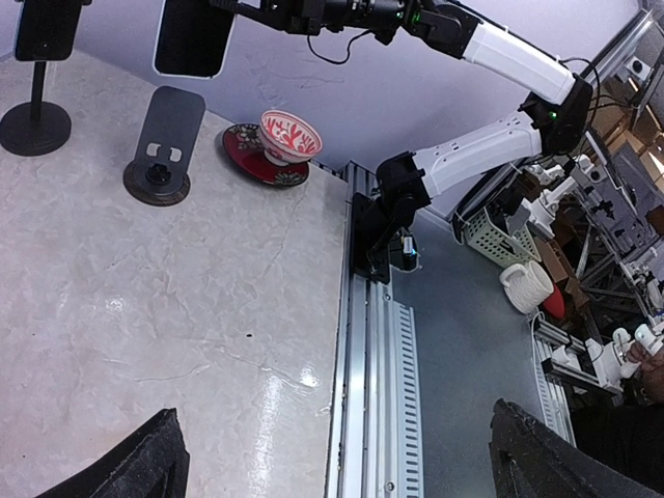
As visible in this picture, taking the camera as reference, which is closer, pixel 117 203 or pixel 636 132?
pixel 117 203

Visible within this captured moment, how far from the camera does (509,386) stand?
571 millimetres

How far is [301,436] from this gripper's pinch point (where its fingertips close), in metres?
0.283

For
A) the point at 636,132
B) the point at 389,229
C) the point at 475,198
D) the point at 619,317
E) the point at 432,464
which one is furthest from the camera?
the point at 636,132

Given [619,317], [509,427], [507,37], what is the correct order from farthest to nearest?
[619,317], [507,37], [509,427]

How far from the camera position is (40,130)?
36.1cm

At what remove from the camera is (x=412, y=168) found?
52.2 cm

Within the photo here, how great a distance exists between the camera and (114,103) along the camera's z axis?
491 millimetres

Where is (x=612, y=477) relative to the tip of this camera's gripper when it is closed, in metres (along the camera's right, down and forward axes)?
(0.055, -0.005, -0.046)

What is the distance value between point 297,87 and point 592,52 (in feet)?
2.033

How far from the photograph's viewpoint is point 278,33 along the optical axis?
587 mm

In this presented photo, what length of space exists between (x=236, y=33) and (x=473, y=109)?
0.487 m

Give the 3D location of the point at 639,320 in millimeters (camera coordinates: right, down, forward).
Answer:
(2697, 620, 2394)

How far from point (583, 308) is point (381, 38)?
3.256 m

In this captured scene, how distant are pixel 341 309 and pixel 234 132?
0.344 metres

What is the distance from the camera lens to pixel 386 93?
663 millimetres

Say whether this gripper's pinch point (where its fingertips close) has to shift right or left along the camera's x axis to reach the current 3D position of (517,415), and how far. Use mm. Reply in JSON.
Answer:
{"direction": "right", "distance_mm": 47}

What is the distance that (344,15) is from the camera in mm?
318

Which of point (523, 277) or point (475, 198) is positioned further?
point (475, 198)

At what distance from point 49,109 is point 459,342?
0.730 metres

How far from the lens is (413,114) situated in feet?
2.265

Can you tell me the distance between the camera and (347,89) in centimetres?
66.0

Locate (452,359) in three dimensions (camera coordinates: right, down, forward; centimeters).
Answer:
(18.8, 17.2, 53.7)

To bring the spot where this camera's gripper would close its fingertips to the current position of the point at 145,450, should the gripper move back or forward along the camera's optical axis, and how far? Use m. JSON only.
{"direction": "back", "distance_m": 0.023}

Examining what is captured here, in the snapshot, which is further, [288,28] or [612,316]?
[612,316]

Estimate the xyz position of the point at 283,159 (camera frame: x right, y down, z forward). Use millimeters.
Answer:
(-78, -143, 567)

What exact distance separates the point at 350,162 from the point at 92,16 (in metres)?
0.652
